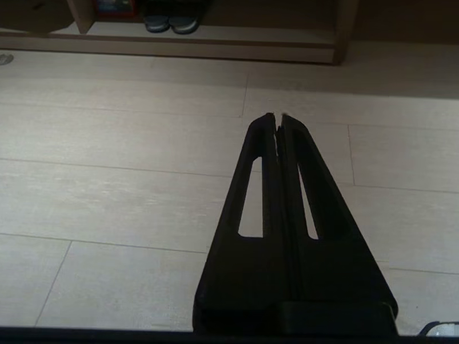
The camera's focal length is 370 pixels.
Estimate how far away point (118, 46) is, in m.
1.182
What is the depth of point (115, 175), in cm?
90.6
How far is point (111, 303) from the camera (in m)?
0.708
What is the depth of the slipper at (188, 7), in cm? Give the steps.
Actual size ≈ 10.2 cm
Edge pixels: (176, 1), (203, 15)
Size in pixels = √((203 − 176)² + (15 − 1)²) = 30 px
Distance from the camera = focal length × actual size / size in pixels = 370 × 10.2 / 30 = 125.8 cm
